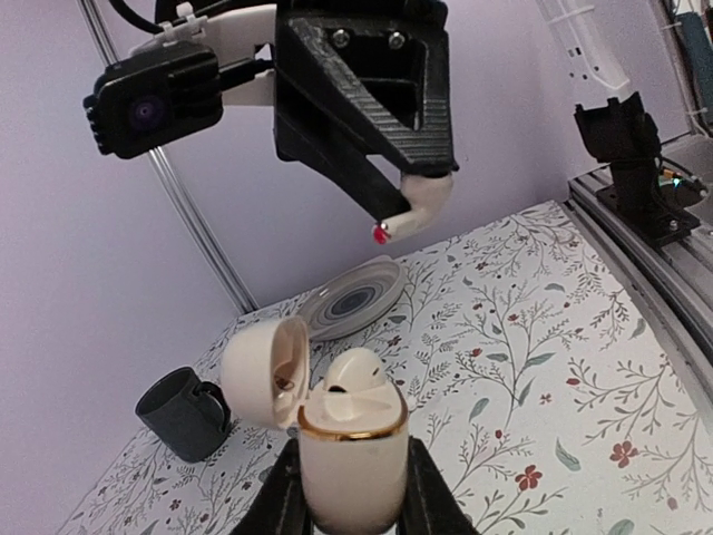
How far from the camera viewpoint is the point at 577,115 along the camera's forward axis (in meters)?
0.367

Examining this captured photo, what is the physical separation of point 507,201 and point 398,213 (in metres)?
0.593

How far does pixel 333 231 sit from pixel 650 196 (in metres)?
0.556

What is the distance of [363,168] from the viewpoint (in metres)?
0.127

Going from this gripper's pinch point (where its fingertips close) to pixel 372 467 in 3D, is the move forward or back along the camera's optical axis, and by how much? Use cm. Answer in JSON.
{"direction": "back", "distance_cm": 3.4}

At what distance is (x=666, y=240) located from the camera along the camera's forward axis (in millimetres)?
305

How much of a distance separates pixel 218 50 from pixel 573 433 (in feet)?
0.982

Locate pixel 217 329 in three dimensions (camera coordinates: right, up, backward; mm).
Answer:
(-294, -145, -783)

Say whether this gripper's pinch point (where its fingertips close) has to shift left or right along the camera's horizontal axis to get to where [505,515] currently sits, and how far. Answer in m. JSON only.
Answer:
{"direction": "right", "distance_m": 0.092}

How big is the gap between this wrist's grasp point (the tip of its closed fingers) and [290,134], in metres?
0.117

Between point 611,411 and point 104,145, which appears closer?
point 104,145

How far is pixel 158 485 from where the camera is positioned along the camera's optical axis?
0.366 metres

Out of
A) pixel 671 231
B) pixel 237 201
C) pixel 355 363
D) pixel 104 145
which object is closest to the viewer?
pixel 355 363

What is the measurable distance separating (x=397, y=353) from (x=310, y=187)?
41.5 centimetres

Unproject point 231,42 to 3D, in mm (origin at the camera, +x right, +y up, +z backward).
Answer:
(-53, 95, -140)

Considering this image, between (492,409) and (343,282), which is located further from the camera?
(343,282)

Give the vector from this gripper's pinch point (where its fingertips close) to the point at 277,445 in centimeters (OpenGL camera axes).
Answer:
(-7.7, -13.5, -26.1)

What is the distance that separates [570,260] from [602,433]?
0.242 metres

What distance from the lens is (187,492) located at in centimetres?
33.7

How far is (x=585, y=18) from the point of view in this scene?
286mm

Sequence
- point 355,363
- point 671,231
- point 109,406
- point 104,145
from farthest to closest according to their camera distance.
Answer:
point 109,406
point 671,231
point 104,145
point 355,363

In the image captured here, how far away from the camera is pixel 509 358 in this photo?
0.310 meters

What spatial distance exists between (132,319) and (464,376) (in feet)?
1.872

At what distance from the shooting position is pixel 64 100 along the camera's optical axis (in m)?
0.562

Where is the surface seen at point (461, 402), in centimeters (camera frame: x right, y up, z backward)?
(9.0, -11.7, -29.3)

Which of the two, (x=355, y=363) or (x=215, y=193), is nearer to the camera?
(x=355, y=363)

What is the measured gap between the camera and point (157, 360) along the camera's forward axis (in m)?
0.620
